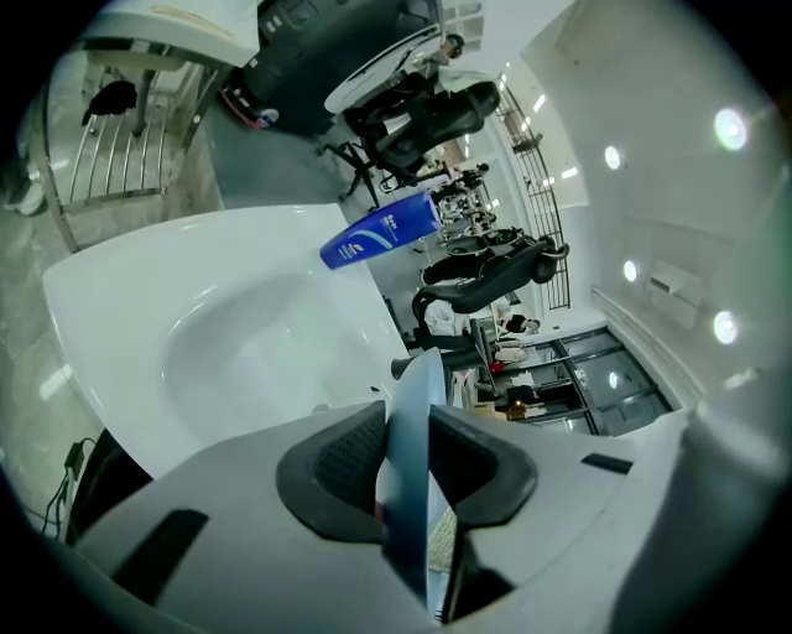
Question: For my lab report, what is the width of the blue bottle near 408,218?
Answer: Width-wise, the blue bottle near 408,218 comes in at 5.0 centimeters.

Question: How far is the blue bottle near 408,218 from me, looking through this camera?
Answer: The photo places the blue bottle near 408,218 at a depth of 20.4 centimeters.

